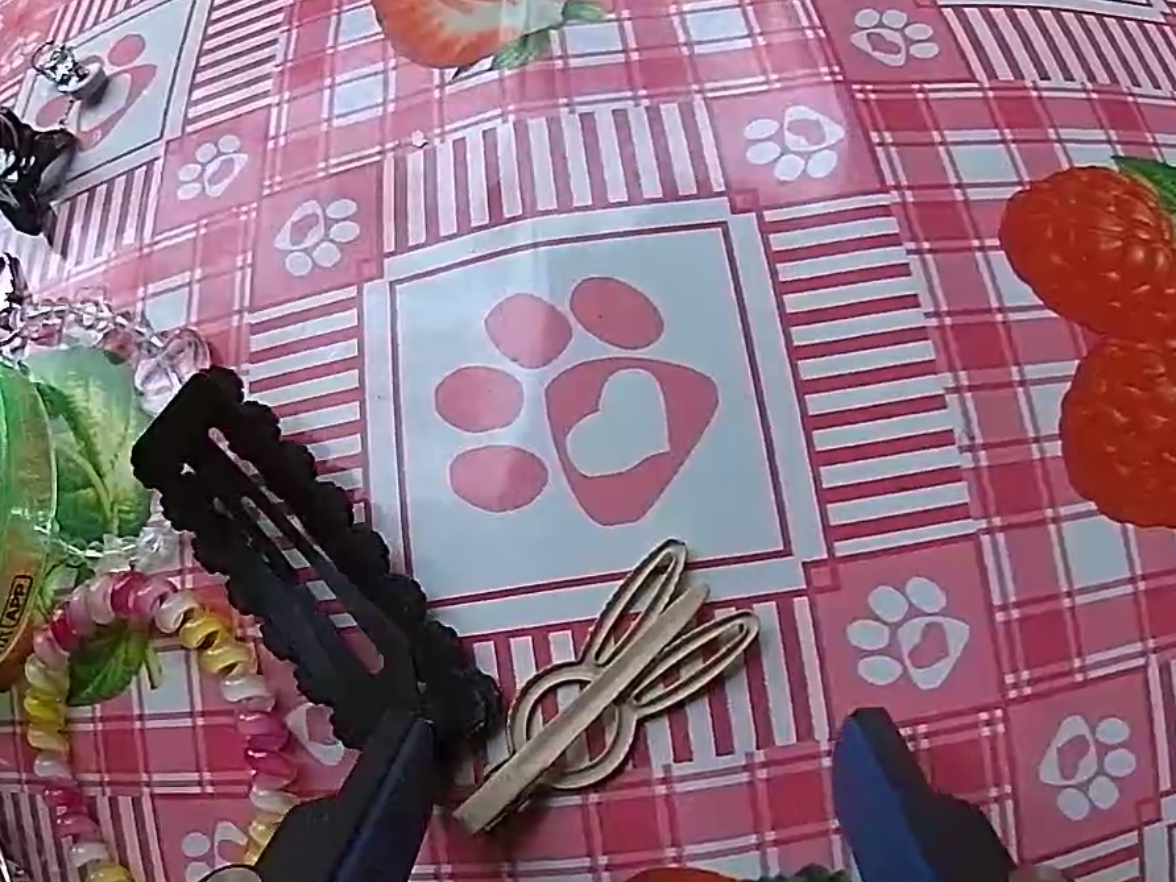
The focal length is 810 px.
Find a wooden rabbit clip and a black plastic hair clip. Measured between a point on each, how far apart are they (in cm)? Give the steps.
Wooden rabbit clip: pixel (649, 655), depth ≈ 12.7 cm
Black plastic hair clip: pixel (268, 524), depth ≈ 13.5 cm
Offset in the image plane ≈ 7.1 cm
Depth offset = 13.5 − 12.7 = 0.8 cm
Straight-line distance = √(offset in the image plane² + depth offset²) = √(7.1² + 0.8²) = 7.1 cm
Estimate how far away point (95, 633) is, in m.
0.140
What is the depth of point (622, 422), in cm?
13.7
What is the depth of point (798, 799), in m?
0.124
